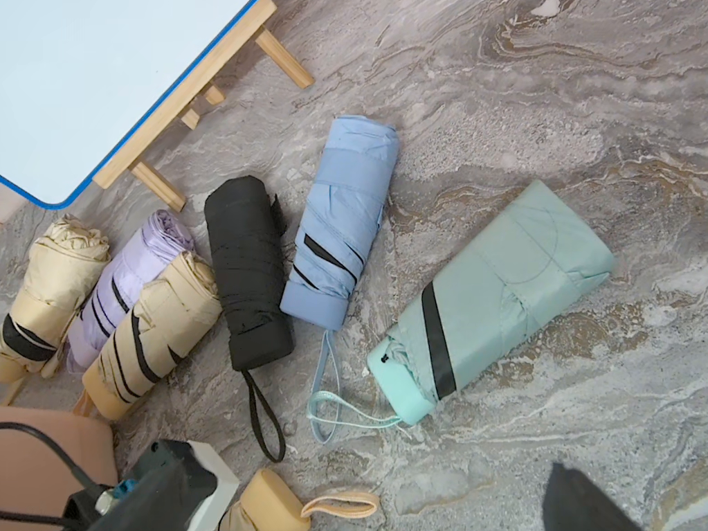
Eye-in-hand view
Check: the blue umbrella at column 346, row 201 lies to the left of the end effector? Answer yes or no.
Yes
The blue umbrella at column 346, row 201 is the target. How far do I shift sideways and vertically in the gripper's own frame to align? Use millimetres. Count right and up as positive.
(-20, -54)
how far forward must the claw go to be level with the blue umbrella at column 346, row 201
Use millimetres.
266
